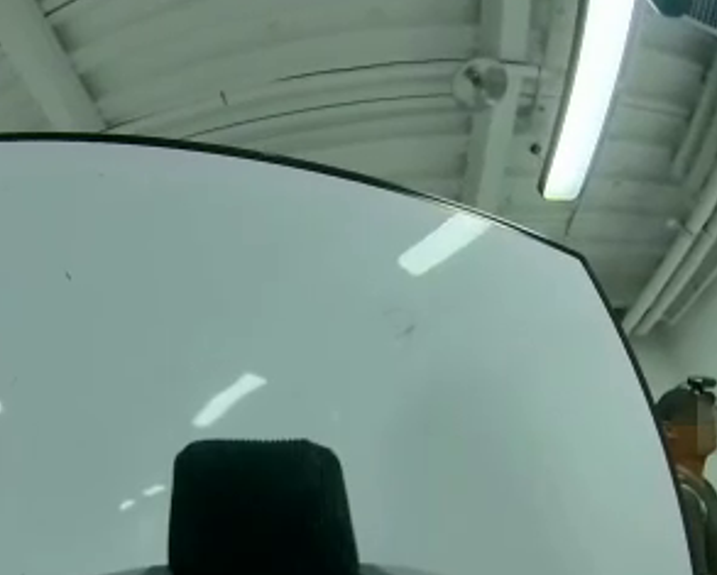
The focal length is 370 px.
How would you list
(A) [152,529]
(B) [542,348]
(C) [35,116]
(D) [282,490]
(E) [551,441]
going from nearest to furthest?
(D) [282,490], (A) [152,529], (E) [551,441], (B) [542,348], (C) [35,116]

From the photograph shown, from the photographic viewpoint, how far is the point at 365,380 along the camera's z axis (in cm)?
30.0

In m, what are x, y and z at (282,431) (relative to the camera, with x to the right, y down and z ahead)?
(-0.051, 0.100, 0.241)

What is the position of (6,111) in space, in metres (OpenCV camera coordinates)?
(-1.381, -0.868, 1.131)

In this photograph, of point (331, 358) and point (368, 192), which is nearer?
point (331, 358)

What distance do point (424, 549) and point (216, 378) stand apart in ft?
0.651

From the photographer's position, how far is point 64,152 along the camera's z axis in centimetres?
36.1

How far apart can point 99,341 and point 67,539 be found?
0.145 metres

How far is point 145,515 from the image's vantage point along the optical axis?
166mm

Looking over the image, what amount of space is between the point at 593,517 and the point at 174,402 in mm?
401

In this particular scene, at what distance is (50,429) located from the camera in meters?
0.173

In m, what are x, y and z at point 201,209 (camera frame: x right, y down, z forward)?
(-0.156, -0.086, 0.365)

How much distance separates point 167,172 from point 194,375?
262 mm

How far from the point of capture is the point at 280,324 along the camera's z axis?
0.304 m

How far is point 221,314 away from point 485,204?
1630 mm

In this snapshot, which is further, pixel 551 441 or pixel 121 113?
pixel 121 113

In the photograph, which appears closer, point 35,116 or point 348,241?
point 348,241

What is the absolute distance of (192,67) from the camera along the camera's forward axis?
4.207ft

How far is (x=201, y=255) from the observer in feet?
1.062

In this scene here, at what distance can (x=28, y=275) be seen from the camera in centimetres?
24.1

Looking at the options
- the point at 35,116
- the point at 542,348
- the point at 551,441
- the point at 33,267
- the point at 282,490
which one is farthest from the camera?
the point at 35,116

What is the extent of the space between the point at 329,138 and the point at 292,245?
4.422 feet

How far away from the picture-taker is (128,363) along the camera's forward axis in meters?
0.228
